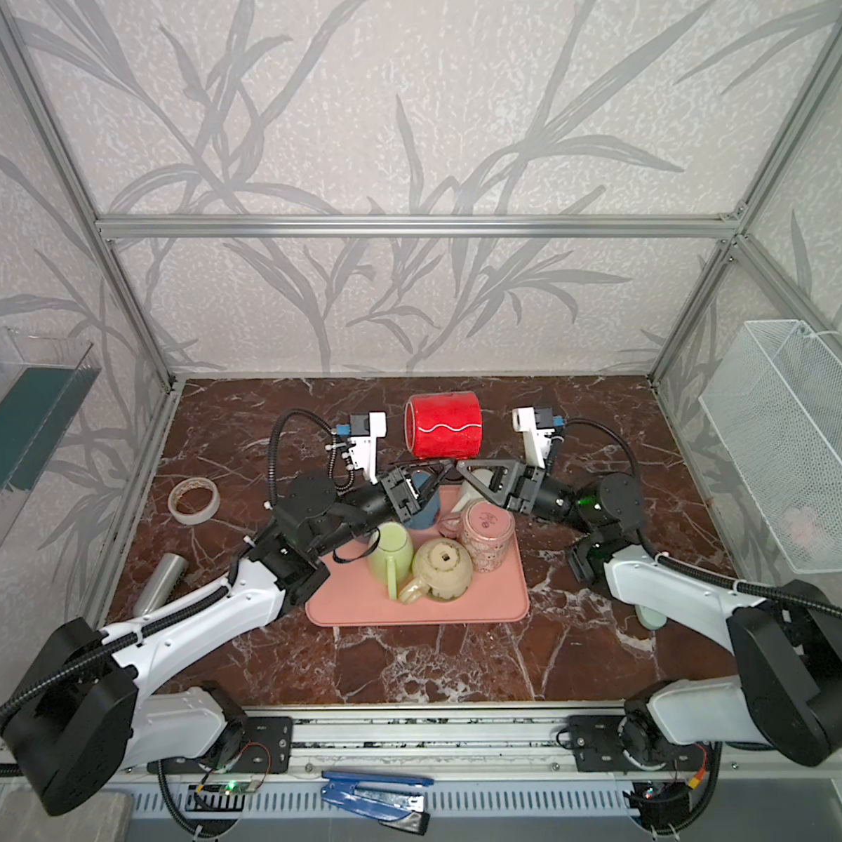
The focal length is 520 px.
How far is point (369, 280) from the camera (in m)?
1.09
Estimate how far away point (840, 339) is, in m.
0.78
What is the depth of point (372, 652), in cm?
84.3
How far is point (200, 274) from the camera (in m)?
1.07
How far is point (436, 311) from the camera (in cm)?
115.0
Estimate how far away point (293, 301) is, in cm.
112.5
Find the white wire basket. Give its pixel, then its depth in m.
(829, 472), 0.651 m
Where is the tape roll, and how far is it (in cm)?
(204, 515), 98.6 cm
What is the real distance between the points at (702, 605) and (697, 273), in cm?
81.2
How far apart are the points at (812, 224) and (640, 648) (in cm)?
74.2
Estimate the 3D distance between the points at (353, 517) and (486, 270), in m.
0.67
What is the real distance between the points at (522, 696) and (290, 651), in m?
0.37
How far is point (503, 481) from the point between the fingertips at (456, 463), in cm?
6.6
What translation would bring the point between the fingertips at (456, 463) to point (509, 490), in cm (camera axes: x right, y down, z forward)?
6.6, 3.3, -2.7
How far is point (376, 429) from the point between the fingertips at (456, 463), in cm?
12.5
